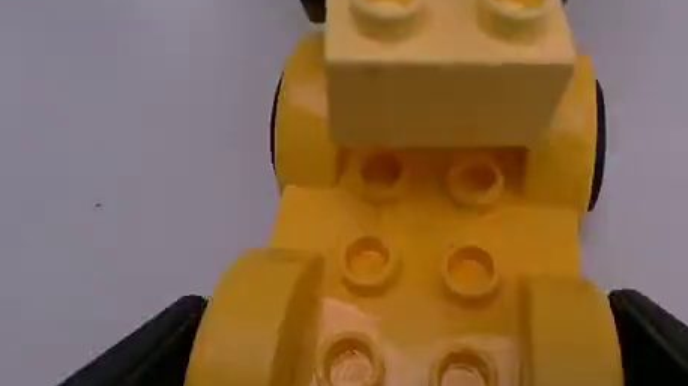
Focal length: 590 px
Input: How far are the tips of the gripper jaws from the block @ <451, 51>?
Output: The fingertips are 0.048 m from the block @ <451, 51>.
